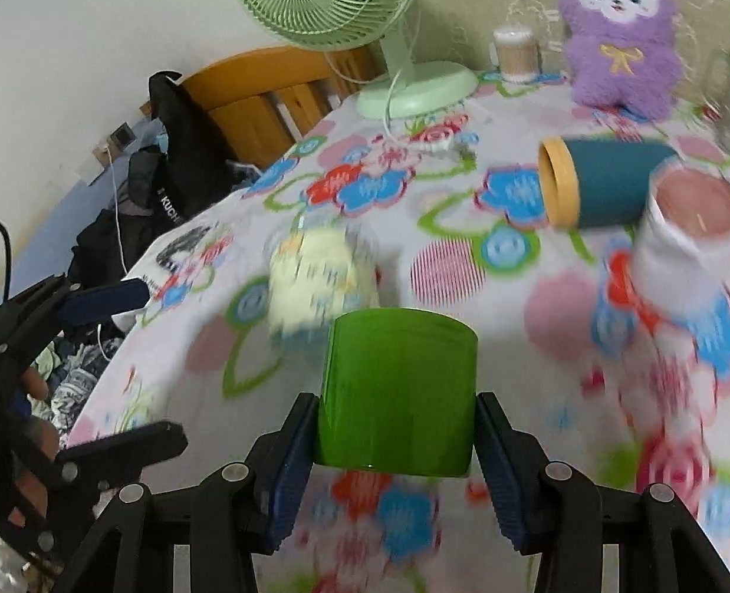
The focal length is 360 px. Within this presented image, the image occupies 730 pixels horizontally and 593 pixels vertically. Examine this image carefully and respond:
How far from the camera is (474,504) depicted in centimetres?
14.8

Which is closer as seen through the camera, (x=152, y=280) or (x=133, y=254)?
(x=152, y=280)

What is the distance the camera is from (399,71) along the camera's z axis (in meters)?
0.396

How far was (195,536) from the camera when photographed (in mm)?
52

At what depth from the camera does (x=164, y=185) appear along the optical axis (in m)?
0.792

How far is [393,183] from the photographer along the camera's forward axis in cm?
32.2

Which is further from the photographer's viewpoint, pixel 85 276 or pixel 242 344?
pixel 85 276

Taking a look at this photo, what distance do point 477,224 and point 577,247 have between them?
7.6 cm

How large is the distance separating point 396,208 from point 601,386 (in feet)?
0.689

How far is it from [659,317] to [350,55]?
0.563 m

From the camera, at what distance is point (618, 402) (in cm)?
14.7

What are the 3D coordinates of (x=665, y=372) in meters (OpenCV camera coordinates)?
(0.161, 0.040, 0.143)

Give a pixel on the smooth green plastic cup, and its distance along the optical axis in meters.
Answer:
[396,388], 0.096 meters

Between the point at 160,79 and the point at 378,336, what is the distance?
1012 millimetres

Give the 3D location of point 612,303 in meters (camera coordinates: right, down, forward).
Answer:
(0.147, 0.003, 0.180)

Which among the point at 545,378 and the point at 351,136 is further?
the point at 351,136

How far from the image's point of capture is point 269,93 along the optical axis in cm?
71.1

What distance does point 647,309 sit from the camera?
0.548 ft

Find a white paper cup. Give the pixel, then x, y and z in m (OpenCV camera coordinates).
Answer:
(687, 237), at (0.151, -0.030, 0.120)
